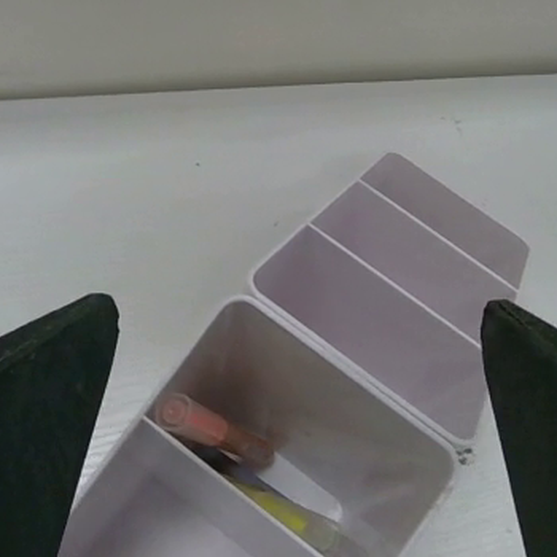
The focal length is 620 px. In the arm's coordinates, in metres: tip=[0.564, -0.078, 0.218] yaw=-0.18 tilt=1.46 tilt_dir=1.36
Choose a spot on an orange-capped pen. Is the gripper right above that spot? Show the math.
Orange-capped pen: pixel (214, 428)
Where the gripper would land: (236, 440)
Error right in the image ≈ -0.011 m
Error up in the image ≈ -0.002 m
Image right, in the arm's axes = (cos(yaw), sin(yaw)) = (cos(-0.18), sin(-0.18)) = (0.984, -0.179)
Image up, in the arm's axes = (-sin(yaw), cos(yaw)) = (0.179, 0.984)
Move = error right × image right + error up × image up = -0.011 × (0.984, -0.179) + (-0.002) × (0.179, 0.984) = (-0.011, 0.000) m
Target = tip + move = (0.564, -0.078) + (-0.011, 0.000) = (0.553, -0.078) m
Length of the move = √((-0.011)² + 0.000²) = 0.011 m
Lined up (within 0.02 m)? 0.011 < 0.02, so yes
